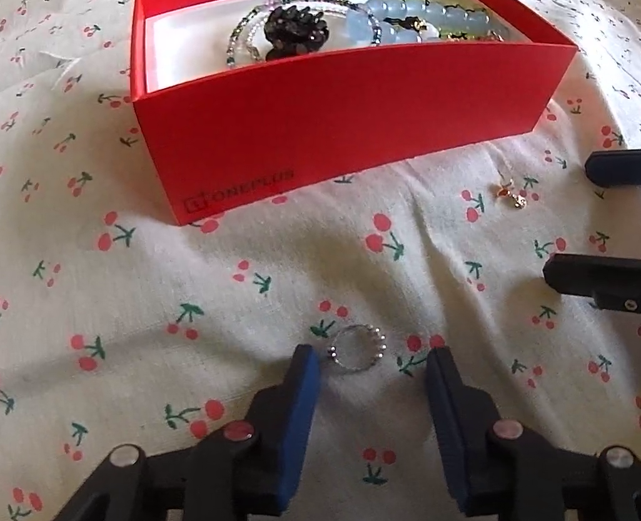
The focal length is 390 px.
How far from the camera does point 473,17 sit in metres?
0.150

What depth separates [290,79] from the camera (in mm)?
101

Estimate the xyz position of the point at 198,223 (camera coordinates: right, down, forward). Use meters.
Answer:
(-0.045, -0.013, 0.135)

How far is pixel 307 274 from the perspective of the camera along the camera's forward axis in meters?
0.128

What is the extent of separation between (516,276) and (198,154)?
120 millimetres

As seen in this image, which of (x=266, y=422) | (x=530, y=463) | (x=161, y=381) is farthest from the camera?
(x=161, y=381)

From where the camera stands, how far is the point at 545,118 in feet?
0.574

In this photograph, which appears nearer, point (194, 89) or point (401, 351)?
point (194, 89)

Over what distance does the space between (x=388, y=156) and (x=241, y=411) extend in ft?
0.357

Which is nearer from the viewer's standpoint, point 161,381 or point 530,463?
point 530,463

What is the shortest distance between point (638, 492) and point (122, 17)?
0.326 metres

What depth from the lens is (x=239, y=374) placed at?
0.111 metres

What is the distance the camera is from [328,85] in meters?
0.108

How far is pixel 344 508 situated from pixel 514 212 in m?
0.131

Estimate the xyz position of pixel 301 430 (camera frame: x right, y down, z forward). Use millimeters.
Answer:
(-6, 41, 88)

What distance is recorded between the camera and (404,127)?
0.137m

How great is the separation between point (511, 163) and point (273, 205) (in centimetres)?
11.0

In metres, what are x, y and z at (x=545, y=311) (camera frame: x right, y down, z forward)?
(0.083, 0.019, 0.125)

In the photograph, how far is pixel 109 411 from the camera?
100 millimetres

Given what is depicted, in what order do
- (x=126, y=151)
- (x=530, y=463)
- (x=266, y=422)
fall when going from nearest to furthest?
1. (x=530, y=463)
2. (x=266, y=422)
3. (x=126, y=151)

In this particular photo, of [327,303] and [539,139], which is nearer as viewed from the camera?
[327,303]

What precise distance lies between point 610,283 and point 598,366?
33mm

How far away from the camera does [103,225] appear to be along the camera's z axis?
0.122 meters
